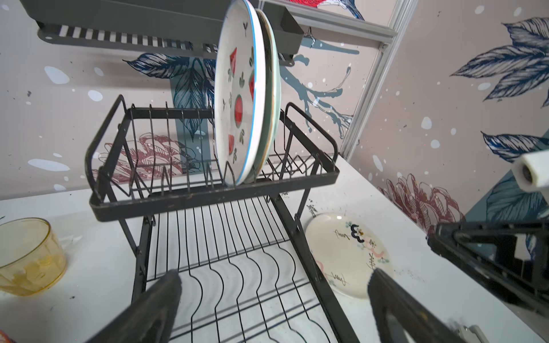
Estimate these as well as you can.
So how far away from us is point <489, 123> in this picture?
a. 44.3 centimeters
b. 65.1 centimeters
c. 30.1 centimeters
a
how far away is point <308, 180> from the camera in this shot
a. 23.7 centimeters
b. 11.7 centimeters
a
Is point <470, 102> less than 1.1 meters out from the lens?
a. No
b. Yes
b
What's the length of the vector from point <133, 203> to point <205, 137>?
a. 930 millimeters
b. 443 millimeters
b
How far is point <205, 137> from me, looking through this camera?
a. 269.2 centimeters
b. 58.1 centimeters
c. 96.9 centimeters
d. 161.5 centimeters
b
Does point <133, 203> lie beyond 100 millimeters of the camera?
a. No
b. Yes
b
